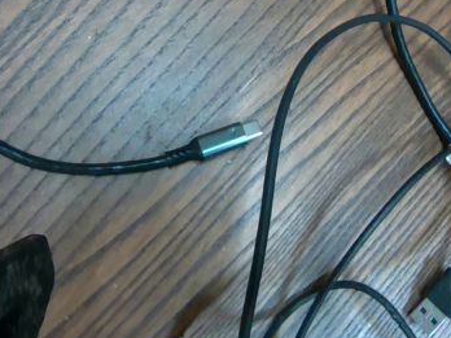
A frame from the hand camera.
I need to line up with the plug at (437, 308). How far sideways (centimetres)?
Right by 8.0 cm.
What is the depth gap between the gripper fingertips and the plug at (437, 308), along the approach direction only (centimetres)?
6.1 cm.
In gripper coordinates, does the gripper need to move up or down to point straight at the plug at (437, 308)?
Down.
